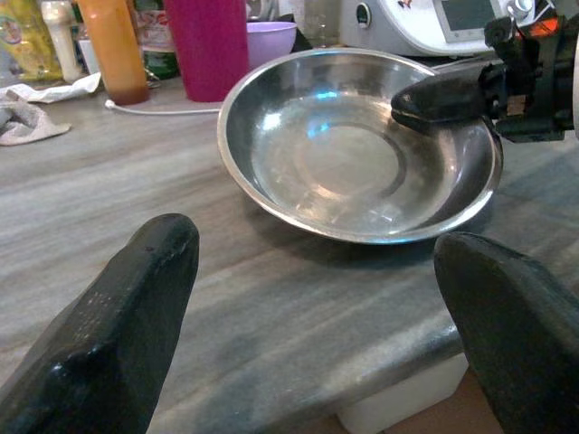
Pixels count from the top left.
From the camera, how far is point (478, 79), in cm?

20.5 cm

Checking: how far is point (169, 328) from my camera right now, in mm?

80 mm

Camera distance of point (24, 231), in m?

0.212 m

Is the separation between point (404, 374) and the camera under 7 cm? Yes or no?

no

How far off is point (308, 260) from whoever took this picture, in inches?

7.2 in

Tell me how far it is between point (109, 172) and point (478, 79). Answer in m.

0.255 m

